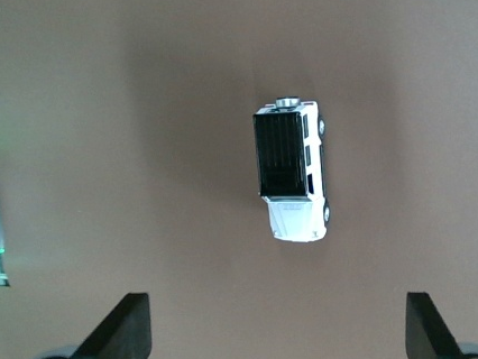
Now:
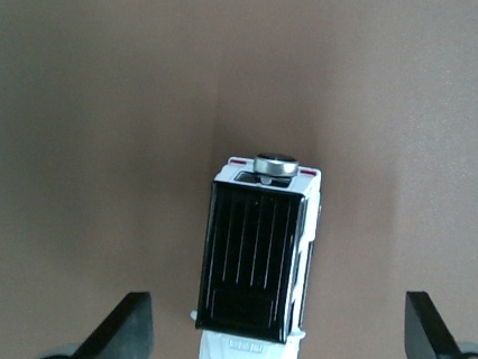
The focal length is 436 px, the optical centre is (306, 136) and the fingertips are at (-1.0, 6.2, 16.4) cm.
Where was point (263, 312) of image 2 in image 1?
[293, 181]
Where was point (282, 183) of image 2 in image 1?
[290, 109]
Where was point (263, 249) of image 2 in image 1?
[285, 146]
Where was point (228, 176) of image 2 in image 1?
[262, 112]
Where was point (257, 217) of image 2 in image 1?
[278, 128]
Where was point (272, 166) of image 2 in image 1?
[285, 102]
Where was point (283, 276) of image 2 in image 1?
[299, 159]
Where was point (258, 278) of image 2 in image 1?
[286, 162]
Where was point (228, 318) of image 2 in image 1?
[274, 186]
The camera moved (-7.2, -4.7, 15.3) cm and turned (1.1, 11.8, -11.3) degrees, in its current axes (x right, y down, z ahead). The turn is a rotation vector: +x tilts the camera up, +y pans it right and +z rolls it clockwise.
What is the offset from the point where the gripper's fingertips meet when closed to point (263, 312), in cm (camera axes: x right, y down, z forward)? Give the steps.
Match in image 1: (293, 181)
Lens distortion: small
Without the rotation = (293, 181) rotated by (-1.1, -11.8, 11.3) degrees = (192, 178)
Disparity in y = 178 - 312 = -134 px
Pixels from centre = 178 - 136 = 42 px
Depth = (focal length * move down - pixels from centre * move ahead) / disparity = (436 * (-4.7) - 42 * 15.3) / (-134) = (-2049.2 - 642.6) / (-134) = -2691.8 / (-134) = 20.1 cm
Right of the camera = (x - centre x) * depth / focal length = (263 - 306) * 20.1 / 436 = -2.0 cm
Down from the camera = (y - centre y) * depth / focal length = (312 - 136) * 20.1 / 436 = 8.1 cm
Offset = (right, down, depth) - fingertips = (-2.0, 8.1, 20.1) - (-1.0, 6.2, 16.4) = (-1.0, 1.9, 3.7) cm
Would the fingertips close on that exact spot? no
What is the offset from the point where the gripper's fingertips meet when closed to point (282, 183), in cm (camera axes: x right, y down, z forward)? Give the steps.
Match in image 1: (290, 109)
Lens distortion: small
Without the rotation = (290, 109) rotated by (-1.1, -11.8, 11.3) degrees = (204, 105)
Disparity in x = 204 - 282 = -78 px
Pixels from centre = 204 - 306 = -102 px
Depth = (focal length * move right - pixels from centre * move ahead) / disparity = (436 * (-7.2) - (-102) * 15.3) / (-78) = (-3139.2 - (-1560.6)) / (-78) = -1578.6 / (-78) = 20.2 cm
Right of the camera = (x - centre x) * depth / focal length = (282 - 306) * 20.2 / 436 = -1.1 cm
Down from the camera = (y - centre y) * depth / focal length = (183 - 136) * 20.2 / 436 = 2.2 cm
Offset = (right, down, depth) - fingertips = (-1.1, 2.2, 20.2) - (-1.0, 6.2, 16.4) = (-0.1, -4.0, 3.8) cm
Would the fingertips close on that exact spot? no
